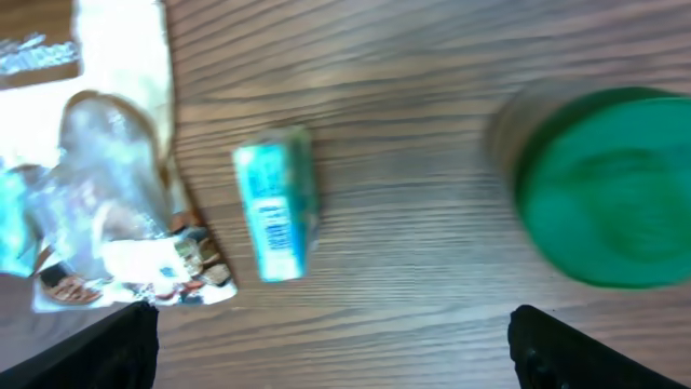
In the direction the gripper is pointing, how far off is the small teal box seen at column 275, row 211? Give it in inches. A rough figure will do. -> Measured along the approach axis, the fingertips are short of the small teal box seen at column 275, row 211 by 3 inches.
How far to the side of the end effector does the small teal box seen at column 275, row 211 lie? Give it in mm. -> The arm's lateral step to align the jaws with the small teal box seen at column 275, row 211 is 33 millimeters left.
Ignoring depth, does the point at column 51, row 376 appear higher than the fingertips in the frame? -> No.
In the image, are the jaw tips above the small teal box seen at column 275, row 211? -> No.
